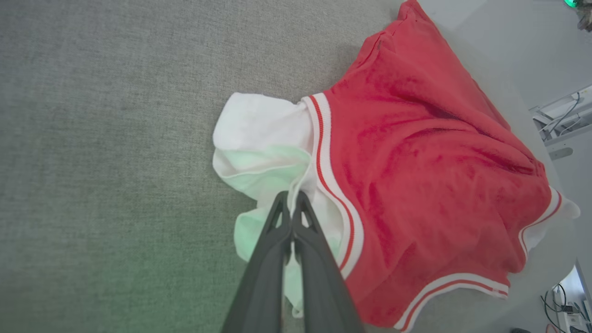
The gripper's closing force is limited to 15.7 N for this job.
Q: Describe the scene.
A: A crumpled red and white piece of fabric lies on a plain grey surface, with dark gripper fingers reaching over it from the bottom of the view. Some equipment and dark cables are visible at the right edge, and a small green light shows in the top right corner.
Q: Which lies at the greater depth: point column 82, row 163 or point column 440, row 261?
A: Point column 440, row 261.
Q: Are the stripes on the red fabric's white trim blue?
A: No, the stripes on the white trim are red.
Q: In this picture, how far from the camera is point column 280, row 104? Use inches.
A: About 5.5 inches.
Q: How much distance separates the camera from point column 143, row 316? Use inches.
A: About 4.1 inches.
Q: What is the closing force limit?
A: 15.7 N
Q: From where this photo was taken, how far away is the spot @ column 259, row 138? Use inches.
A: About 5.1 inches.
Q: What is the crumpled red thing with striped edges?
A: A piece of clothing or cloth
